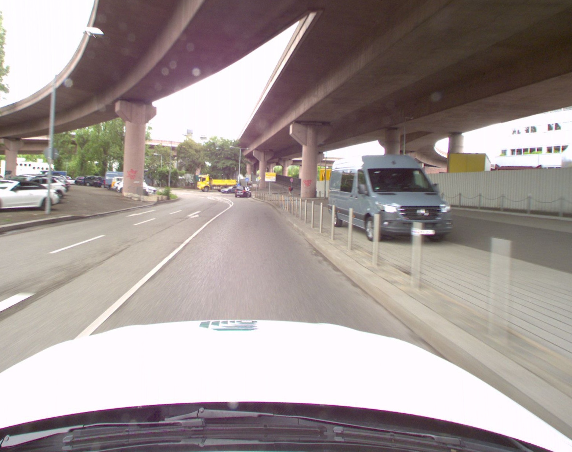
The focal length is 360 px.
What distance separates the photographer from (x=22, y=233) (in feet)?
32.4

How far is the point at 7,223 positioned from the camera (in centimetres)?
1073

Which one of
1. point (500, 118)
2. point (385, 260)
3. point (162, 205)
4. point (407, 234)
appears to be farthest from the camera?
point (500, 118)

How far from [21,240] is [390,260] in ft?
30.5

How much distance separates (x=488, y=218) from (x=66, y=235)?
1808 cm

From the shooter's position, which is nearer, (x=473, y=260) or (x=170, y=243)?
(x=473, y=260)

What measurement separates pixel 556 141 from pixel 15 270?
3472 inches

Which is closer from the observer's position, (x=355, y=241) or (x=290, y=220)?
(x=355, y=241)

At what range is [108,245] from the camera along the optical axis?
27.9 ft

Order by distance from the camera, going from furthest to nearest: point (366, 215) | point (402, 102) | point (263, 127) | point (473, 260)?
point (263, 127) → point (402, 102) → point (366, 215) → point (473, 260)

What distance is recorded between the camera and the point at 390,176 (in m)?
13.6

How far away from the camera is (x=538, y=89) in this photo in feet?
102

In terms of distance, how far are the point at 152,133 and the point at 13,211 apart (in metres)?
56.5

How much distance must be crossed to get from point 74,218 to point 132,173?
19083 mm

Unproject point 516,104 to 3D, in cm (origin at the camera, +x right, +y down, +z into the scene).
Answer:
(2085, -1134, 3633)

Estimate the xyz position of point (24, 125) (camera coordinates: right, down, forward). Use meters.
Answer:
(-44.16, -16.43, 51.84)

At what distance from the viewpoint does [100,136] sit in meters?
61.6

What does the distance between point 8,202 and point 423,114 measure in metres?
41.9

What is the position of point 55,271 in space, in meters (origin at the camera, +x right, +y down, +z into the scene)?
(-4.07, 0.81, 5.79)

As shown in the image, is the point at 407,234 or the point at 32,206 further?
the point at 32,206

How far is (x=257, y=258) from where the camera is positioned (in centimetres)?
758

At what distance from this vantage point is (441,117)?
43.4m

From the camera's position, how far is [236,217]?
1806 centimetres
